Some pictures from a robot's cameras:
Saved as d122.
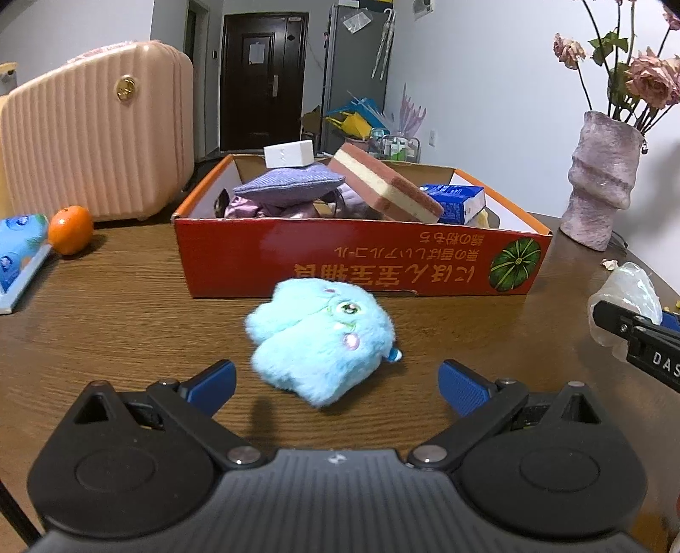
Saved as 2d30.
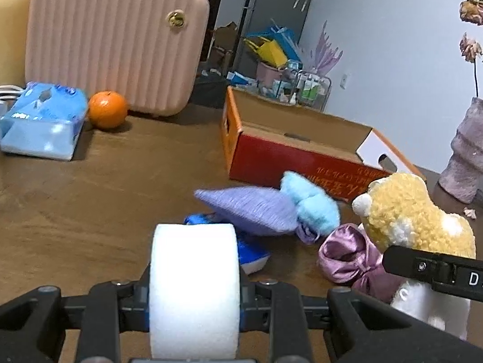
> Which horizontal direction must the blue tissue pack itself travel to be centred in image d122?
left
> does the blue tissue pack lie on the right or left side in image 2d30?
left
